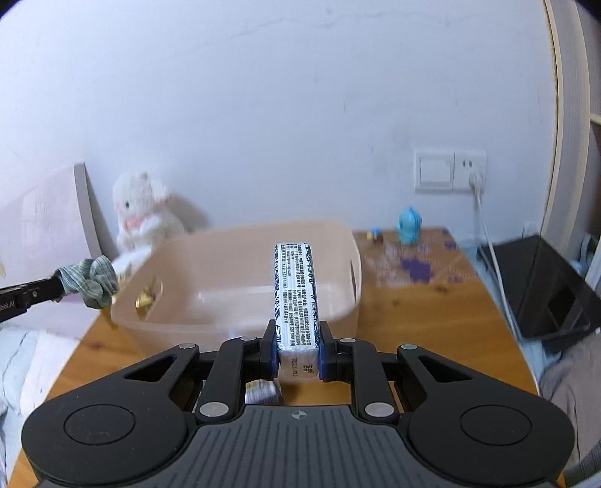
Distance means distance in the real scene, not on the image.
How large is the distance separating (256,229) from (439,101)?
430mm

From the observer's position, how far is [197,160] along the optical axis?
1.779 ft

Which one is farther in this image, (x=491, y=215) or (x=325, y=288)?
(x=491, y=215)

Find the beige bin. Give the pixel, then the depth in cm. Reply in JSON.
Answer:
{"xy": [240, 270], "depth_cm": 45.3}

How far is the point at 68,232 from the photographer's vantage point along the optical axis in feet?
1.86

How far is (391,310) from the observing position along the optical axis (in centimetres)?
39.8

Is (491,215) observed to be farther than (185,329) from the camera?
Yes

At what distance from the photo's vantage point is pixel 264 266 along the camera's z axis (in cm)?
44.7

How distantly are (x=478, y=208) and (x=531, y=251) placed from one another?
175 millimetres

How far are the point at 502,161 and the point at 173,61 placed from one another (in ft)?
2.42

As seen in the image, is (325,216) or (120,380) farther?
(325,216)

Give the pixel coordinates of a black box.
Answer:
(552,285)

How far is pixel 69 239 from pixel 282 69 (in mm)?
684

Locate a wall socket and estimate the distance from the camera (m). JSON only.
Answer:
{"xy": [451, 173], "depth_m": 0.508}

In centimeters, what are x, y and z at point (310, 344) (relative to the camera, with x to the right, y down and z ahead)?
(0.4, 3.4, 11.4)

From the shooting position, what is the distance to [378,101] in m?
0.45

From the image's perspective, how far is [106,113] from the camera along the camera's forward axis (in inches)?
18.58

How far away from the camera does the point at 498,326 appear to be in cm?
32.7

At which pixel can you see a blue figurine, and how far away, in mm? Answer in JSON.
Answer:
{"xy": [409, 229], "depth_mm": 523}

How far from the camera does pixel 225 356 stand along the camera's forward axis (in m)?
0.08

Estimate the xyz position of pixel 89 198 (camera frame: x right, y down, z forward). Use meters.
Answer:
(-0.587, -0.178, 0.599)
